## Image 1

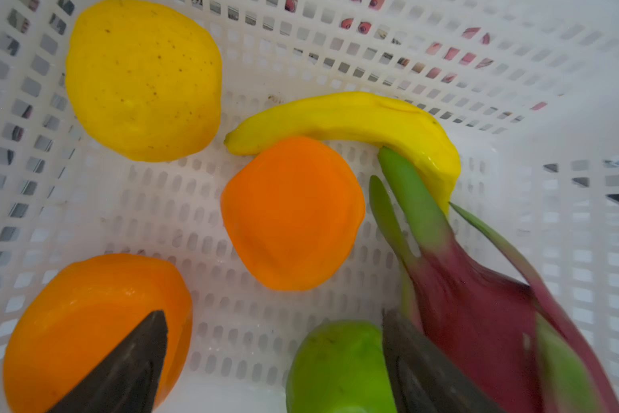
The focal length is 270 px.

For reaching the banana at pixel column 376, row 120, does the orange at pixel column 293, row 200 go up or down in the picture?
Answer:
up
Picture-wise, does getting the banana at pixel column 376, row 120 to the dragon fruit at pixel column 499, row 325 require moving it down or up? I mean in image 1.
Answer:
down
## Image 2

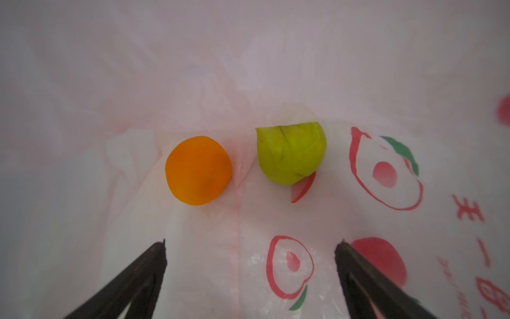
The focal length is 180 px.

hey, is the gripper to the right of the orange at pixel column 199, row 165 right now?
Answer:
yes
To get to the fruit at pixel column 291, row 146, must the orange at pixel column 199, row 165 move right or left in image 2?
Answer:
right
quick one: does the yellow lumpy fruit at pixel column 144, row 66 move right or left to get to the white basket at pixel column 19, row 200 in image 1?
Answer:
left
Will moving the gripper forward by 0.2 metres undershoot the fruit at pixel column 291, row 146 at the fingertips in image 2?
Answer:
no
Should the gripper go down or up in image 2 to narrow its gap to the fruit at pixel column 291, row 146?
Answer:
up
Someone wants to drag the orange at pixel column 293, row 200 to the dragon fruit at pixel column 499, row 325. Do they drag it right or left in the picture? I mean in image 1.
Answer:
right
